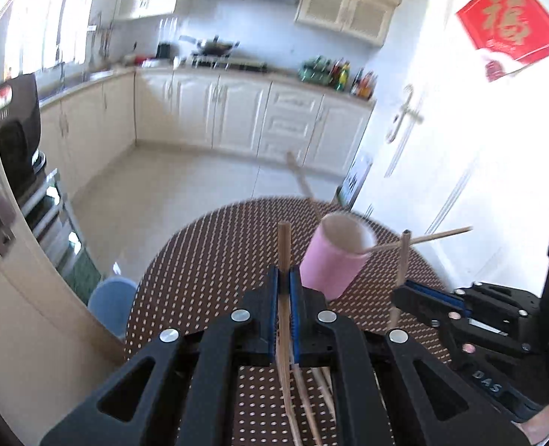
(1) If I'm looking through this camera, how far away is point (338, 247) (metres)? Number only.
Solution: 0.26
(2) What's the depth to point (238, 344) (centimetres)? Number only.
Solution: 7
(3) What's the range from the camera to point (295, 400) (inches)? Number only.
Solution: 8
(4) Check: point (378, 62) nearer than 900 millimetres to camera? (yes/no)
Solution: No
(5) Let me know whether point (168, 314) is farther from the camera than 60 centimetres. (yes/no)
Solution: No
